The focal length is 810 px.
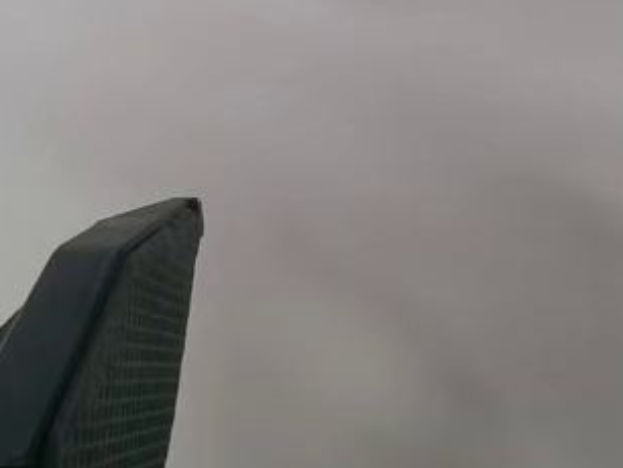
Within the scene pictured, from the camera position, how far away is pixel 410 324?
0.126 meters

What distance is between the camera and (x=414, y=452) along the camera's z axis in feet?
0.380

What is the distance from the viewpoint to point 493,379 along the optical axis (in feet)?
0.386

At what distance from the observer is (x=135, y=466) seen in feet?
0.255

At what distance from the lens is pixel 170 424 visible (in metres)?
0.090

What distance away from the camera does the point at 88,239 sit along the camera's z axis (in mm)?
81

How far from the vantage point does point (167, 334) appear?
90 mm

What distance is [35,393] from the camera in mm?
63

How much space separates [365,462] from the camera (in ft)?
0.381

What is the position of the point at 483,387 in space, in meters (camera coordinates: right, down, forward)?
(0.025, 0.022, 0.118)
